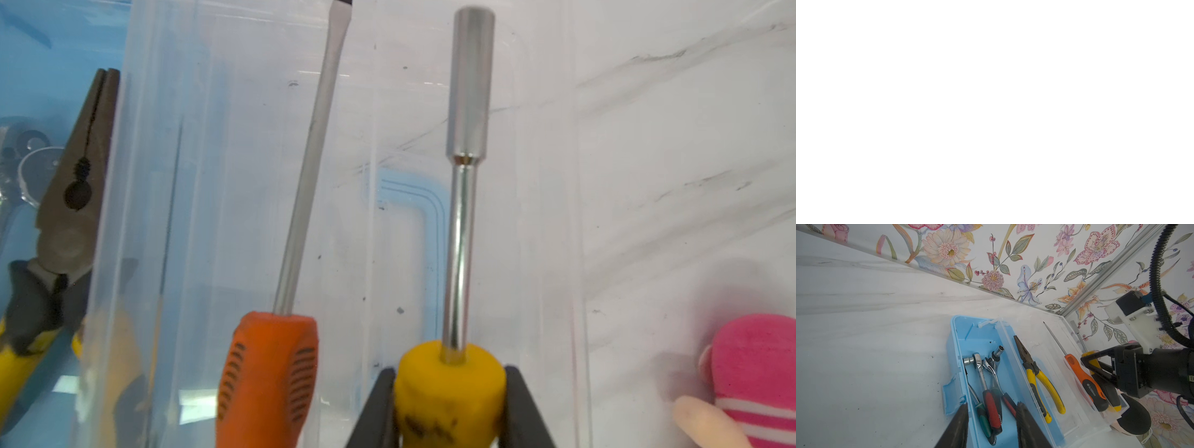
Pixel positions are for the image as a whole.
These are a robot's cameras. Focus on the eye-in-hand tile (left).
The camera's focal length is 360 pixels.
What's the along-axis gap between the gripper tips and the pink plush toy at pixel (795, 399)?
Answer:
6.1cm.
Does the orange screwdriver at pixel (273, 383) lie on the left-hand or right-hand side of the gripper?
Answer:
Left.
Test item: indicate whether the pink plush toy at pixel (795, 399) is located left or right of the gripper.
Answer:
Right.
